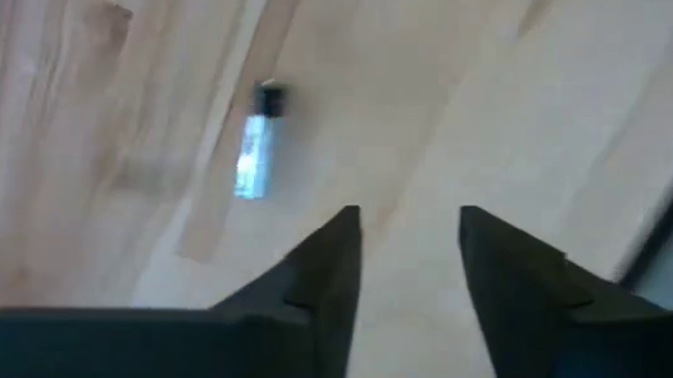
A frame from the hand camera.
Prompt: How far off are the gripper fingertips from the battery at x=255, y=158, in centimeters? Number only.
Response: 10.0

